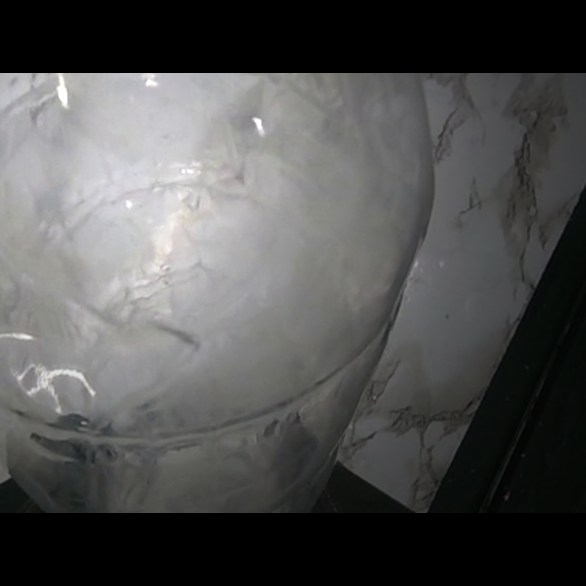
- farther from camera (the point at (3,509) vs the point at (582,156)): the point at (582,156)
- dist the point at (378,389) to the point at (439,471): 5.8 cm
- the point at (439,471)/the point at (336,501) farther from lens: the point at (439,471)
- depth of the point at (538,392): 38.3 cm
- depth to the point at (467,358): 37.0 cm
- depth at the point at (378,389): 35.0 cm
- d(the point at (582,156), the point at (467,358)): 16.2 cm
